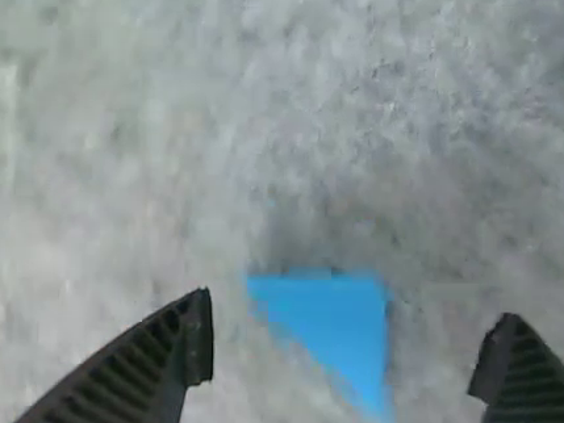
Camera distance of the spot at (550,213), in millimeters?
153 mm or so.
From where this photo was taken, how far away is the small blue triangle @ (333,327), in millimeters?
It's roughly 153 mm from the lens.
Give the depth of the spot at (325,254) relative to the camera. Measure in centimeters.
About 15.0 cm.
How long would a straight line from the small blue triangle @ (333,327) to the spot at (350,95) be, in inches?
2.3 in
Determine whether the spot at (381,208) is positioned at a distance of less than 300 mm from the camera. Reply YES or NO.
YES
